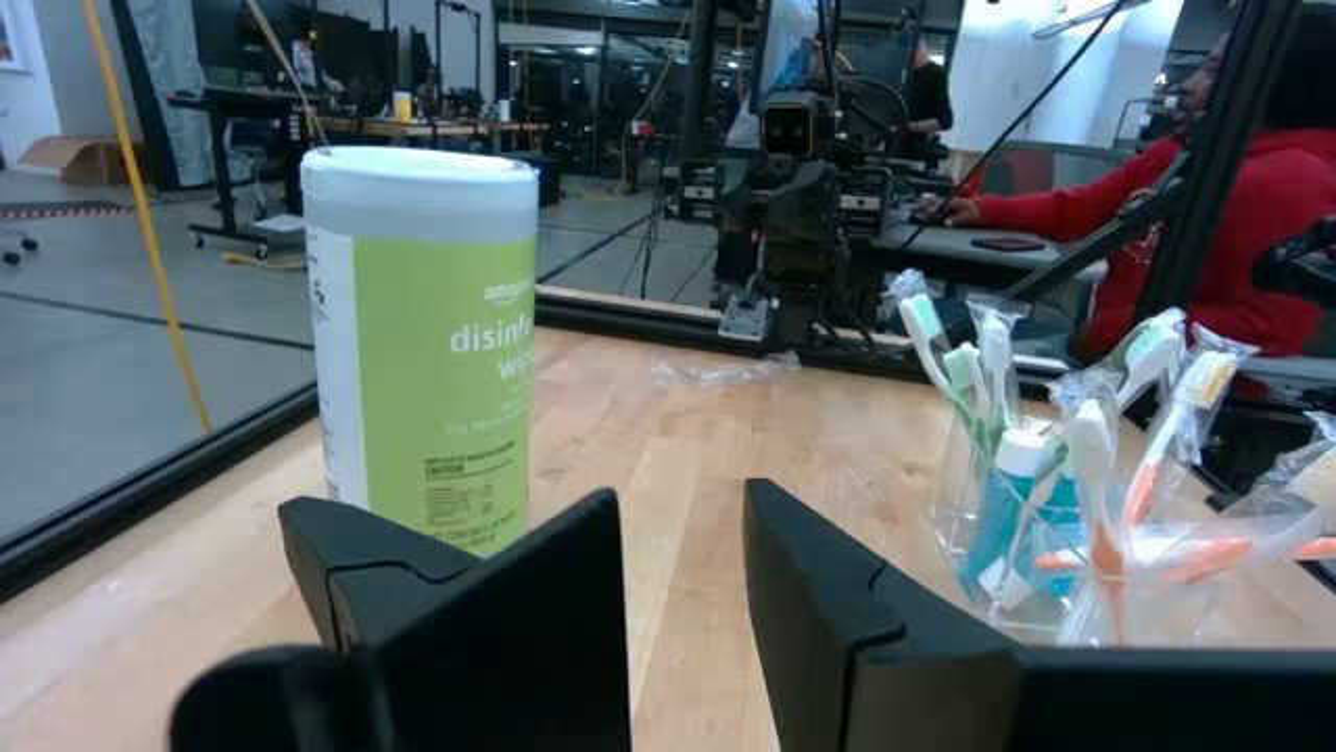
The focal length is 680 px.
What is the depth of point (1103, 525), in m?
0.275
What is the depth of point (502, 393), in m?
0.338
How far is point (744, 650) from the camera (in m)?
0.345
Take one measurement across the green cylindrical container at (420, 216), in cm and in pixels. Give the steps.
Real size ≈ 10.0 cm
Edge pixels: (316, 347), (531, 354)
Size in pixels = √((531 − 316)² + (354 − 347)²) = 215 px
